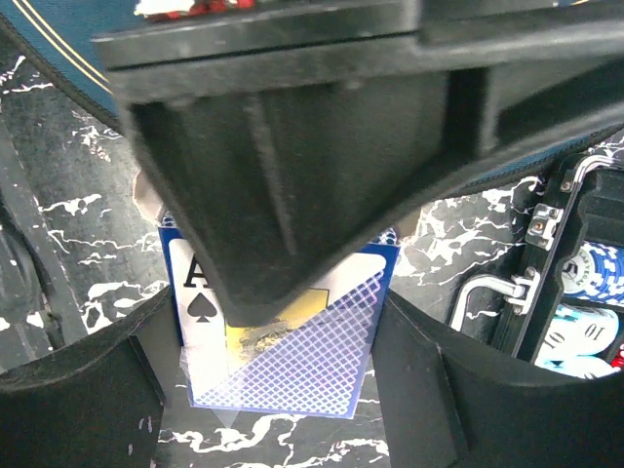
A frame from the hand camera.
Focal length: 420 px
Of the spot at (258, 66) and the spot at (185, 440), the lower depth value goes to the spot at (258, 66).
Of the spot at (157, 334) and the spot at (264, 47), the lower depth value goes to the spot at (264, 47).
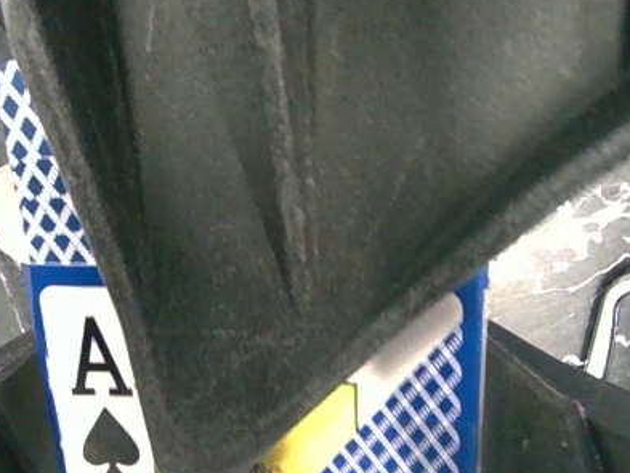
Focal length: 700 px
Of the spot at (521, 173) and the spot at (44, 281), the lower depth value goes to the spot at (521, 173).
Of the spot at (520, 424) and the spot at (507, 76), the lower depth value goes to the spot at (507, 76).
